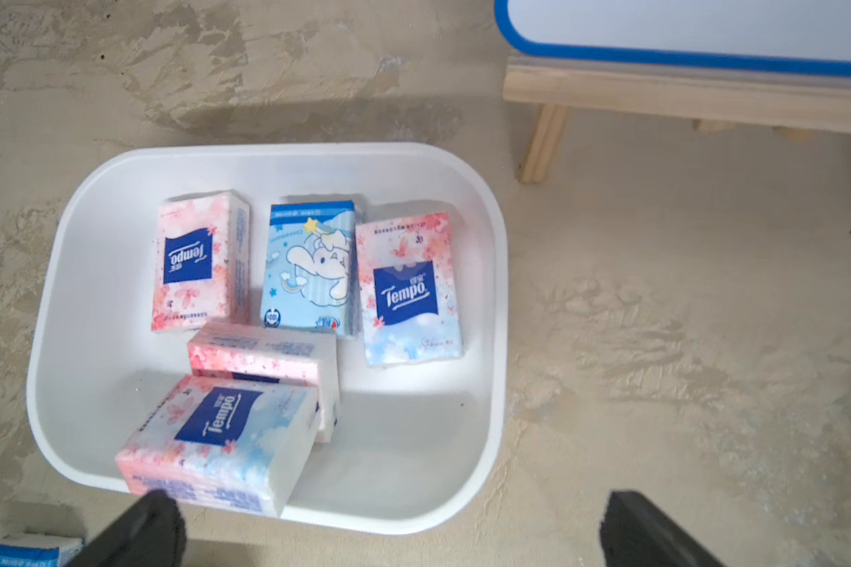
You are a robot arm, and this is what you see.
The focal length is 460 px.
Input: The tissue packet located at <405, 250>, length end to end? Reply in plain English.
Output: I'd say 2.9 in.
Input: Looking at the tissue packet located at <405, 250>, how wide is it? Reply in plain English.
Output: I'd estimate 2.0 in.
